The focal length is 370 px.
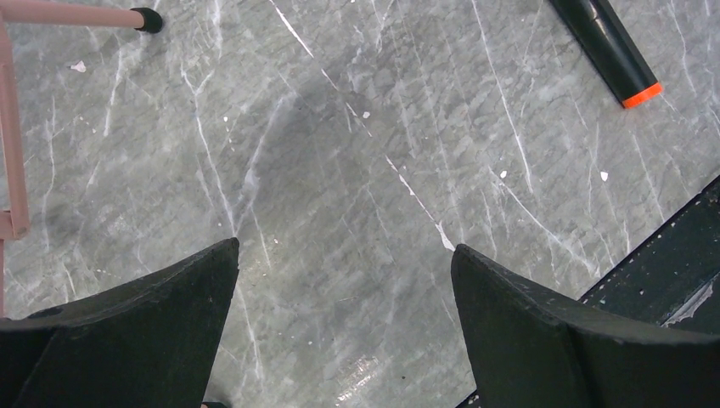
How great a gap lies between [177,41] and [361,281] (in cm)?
27.7

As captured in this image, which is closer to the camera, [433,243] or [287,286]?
[287,286]

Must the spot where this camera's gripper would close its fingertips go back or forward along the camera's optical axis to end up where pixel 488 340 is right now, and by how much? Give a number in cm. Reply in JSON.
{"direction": "back", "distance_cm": 4.1}

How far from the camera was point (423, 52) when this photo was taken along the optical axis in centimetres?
36.3

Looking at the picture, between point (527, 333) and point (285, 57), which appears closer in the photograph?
point (527, 333)

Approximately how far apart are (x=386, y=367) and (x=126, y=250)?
0.238 meters

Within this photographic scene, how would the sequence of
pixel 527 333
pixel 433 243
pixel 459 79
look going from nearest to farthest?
pixel 527 333, pixel 433 243, pixel 459 79

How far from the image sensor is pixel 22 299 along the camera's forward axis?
0.287 metres

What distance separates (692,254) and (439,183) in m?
0.262

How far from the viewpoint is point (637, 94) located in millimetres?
354

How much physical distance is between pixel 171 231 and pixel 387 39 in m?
0.269

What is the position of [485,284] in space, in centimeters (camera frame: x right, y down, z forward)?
(3.8, 2.3, 10.9)

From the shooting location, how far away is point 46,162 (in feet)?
1.005

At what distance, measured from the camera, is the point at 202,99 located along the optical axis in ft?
1.085

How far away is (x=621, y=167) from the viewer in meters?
0.366

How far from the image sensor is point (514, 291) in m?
0.094

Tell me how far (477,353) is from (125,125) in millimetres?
337

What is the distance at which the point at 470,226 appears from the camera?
0.338m

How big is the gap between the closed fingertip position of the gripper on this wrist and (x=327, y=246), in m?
0.174

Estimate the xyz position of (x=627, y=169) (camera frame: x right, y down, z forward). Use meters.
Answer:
(0.271, -0.037, 0.366)

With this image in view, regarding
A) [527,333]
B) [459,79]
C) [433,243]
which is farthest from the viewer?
[459,79]

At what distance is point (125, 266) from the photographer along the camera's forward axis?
30.0 cm

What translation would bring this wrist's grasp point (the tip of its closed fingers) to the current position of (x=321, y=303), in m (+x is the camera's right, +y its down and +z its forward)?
(-0.026, 0.065, 0.163)

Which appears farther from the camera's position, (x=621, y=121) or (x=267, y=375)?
(x=621, y=121)

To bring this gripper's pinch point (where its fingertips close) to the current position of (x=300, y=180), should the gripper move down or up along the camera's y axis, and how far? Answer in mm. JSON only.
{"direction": "up", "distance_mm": 40}

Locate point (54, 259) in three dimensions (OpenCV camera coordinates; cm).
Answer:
(-24.7, 4.3, 29.5)

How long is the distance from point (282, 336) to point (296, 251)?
0.233 feet
